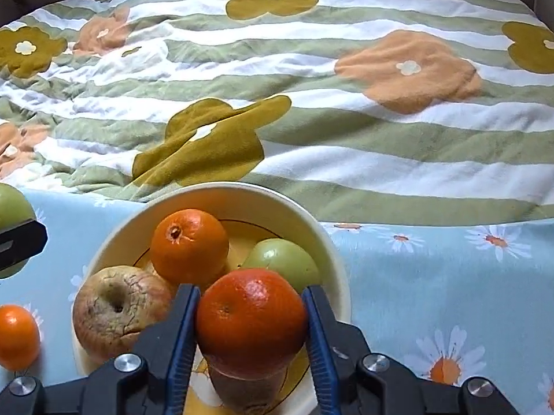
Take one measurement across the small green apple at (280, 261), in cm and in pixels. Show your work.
Actual size ≈ 4.5 cm
Opposite edges: (252, 249), (320, 278)
Apparent size = sqrt((320 - 252)^2 + (278 - 249)^2) = 74 px
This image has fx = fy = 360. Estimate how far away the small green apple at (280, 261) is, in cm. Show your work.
Depth = focal length * actual size / apparent size = 360 * 4.5 / 74 = 21.9 cm
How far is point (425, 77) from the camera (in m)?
0.572
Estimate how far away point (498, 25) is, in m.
0.630
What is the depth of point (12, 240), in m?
0.149
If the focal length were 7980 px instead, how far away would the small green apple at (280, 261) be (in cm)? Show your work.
Depth = focal length * actual size / apparent size = 7980 * 4.5 / 74 = 485.3 cm
